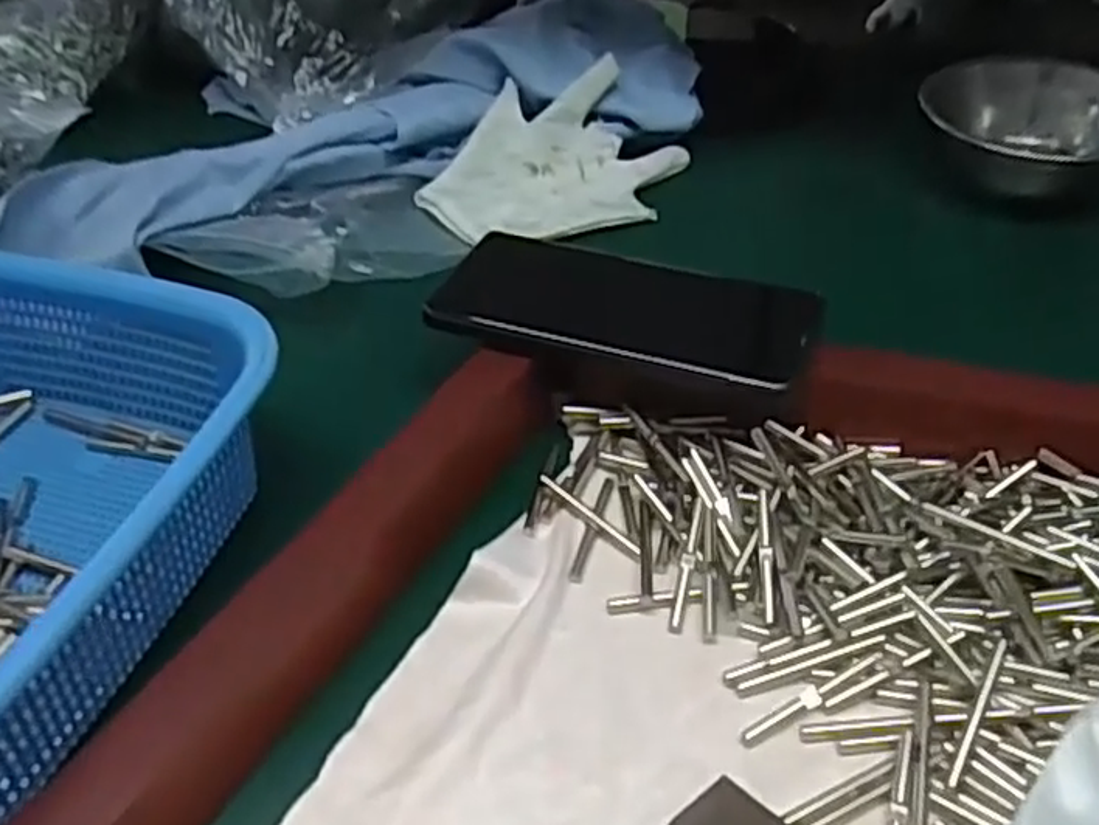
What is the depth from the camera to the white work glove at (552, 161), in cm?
57.4
